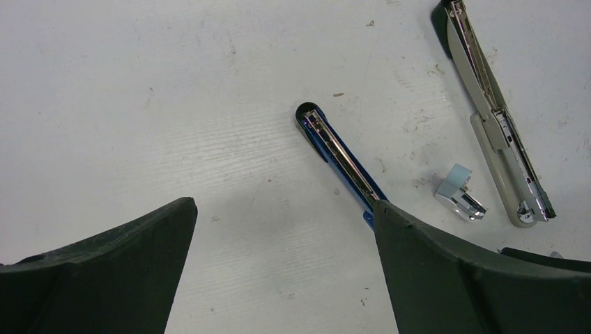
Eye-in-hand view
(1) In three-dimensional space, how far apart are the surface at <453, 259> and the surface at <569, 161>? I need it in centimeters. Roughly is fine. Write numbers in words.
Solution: Forty-three centimetres.
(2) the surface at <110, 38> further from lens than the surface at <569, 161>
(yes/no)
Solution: No.
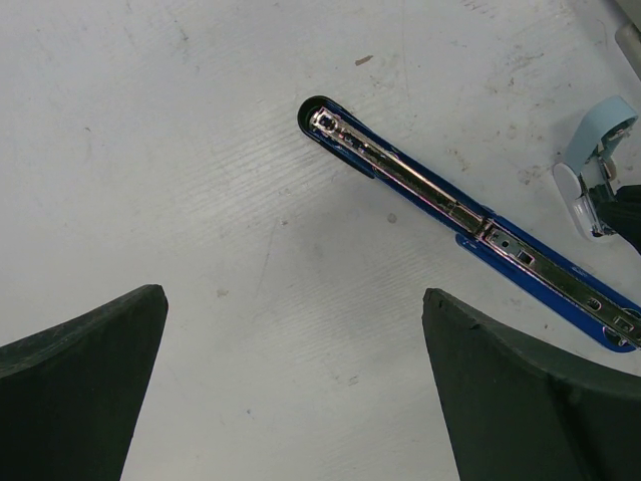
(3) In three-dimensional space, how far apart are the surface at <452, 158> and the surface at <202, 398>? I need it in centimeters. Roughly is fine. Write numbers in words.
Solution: Twenty-six centimetres.
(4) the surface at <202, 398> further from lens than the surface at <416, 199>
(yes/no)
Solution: Yes.
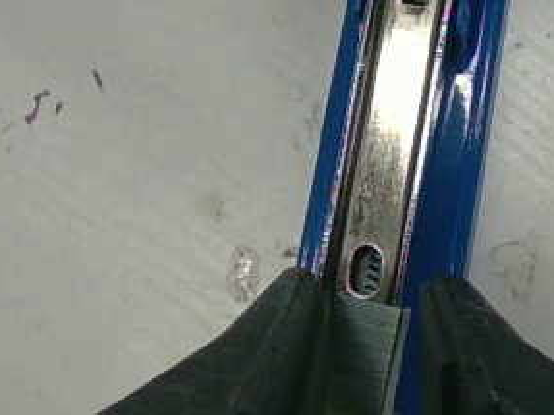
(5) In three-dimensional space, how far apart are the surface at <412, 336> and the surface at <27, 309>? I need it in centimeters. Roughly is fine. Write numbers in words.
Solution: Nine centimetres.
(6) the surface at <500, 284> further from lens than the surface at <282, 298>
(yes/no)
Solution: Yes.
